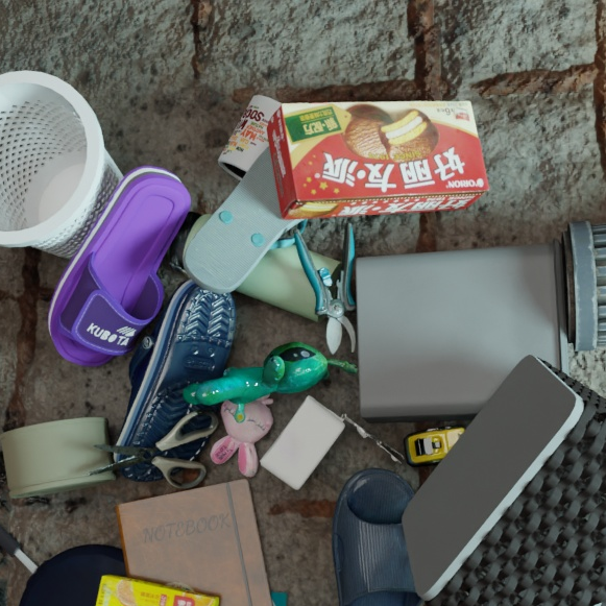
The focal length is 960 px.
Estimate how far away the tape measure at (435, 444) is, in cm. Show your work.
Edge pixels: (405, 439), (464, 432)
Real size parallel to the image plane ≈ 6.6 cm
Apparent size = √((464 − 405)² + (439 − 432)²) = 59 px
Distance = focal length × real size / apparent size = 960 × 6.6 / 59 = 107.4 cm
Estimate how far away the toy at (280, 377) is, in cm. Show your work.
Edge pixels: (182, 393), (357, 367)
Real size parallel to the image plane ≈ 19.7 cm
Apparent size = √((357 − 182)² + (393 − 367)²) = 177 px
Distance = focal length × real size / apparent size = 960 × 19.7 / 177 = 106.8 cm
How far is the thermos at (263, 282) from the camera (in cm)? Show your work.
Edge pixels: (185, 223), (334, 278)
Real size parallel to the image plane ≈ 18.8 cm
Apparent size = √((334 − 185)² + (278 − 223)²) = 159 px
Distance = focal length × real size / apparent size = 960 × 18.8 / 159 = 113.5 cm
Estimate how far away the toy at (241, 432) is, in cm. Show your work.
Edge pixels: (265, 396), (246, 477)
Real size parallel to the image plane ≈ 9.8 cm
Apparent size = √((265 − 246)² + (477 − 396)²) = 83 px
Distance = focal length × real size / apparent size = 960 × 9.8 / 83 = 113.3 cm
